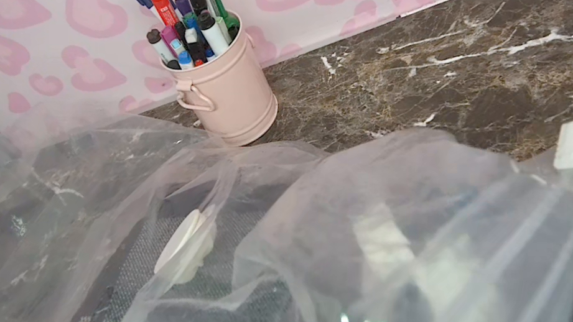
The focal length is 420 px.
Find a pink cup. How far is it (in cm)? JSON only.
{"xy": [226, 91], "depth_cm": 42.8}
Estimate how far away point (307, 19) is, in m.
0.565
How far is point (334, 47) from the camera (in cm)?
54.7
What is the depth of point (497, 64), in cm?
44.9
